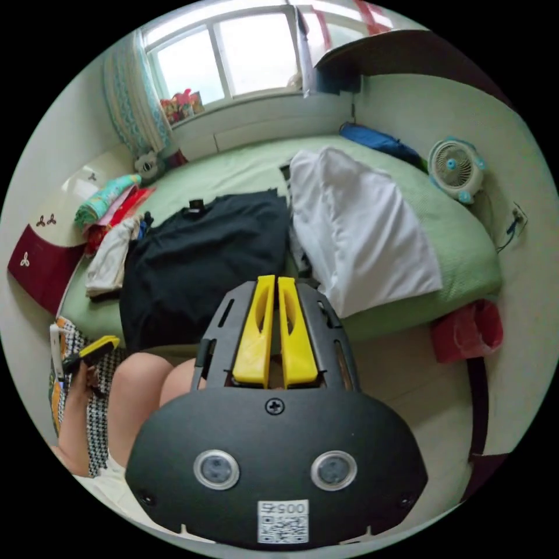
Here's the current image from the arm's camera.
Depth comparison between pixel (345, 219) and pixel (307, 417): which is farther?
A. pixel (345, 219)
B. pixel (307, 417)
A
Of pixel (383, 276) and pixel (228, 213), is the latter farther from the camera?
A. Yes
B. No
A
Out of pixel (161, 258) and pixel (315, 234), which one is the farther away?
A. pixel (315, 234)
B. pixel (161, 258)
B
